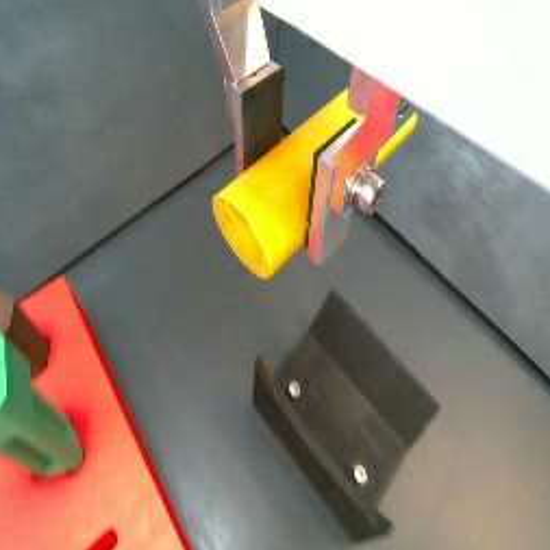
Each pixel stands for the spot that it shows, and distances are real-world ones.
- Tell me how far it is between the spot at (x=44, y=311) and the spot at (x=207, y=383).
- 5.7 inches
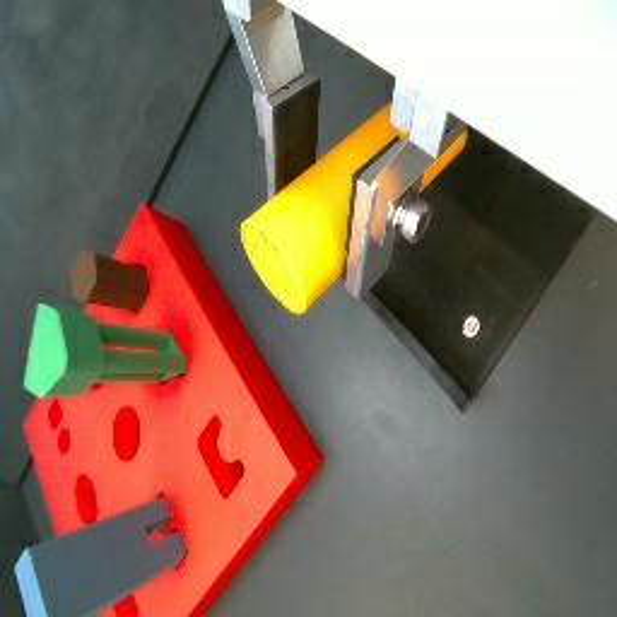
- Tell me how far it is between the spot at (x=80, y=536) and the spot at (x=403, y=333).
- 8.9 inches
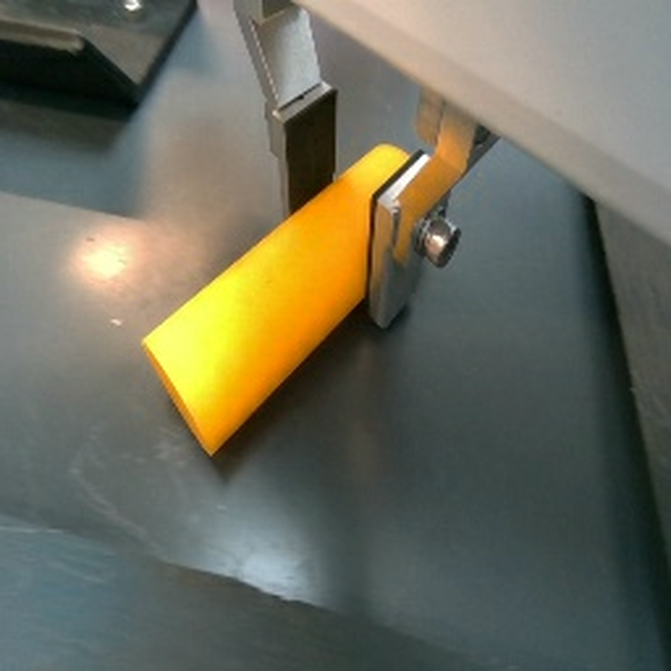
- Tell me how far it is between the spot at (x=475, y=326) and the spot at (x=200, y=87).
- 6.2 inches
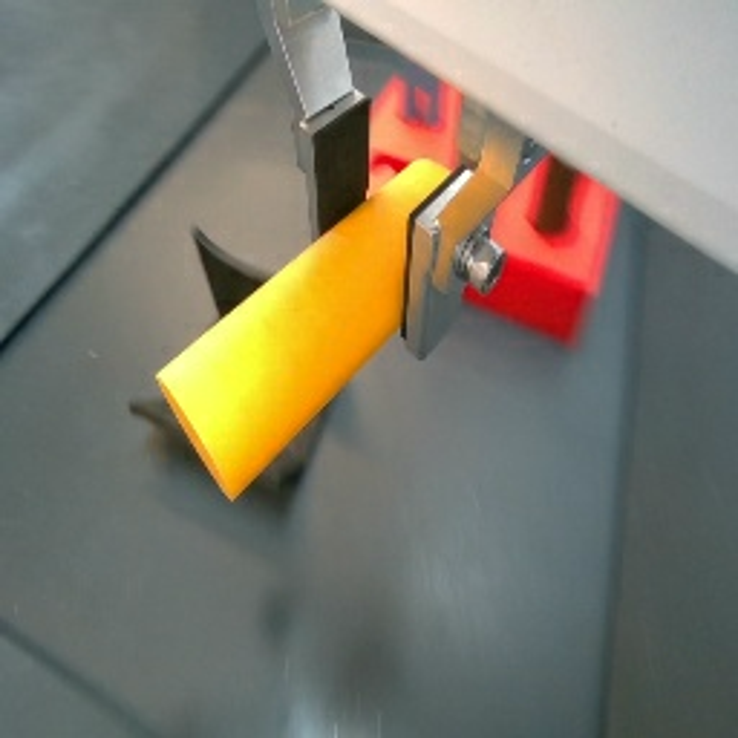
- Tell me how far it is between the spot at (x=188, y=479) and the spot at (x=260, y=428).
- 9.1 inches
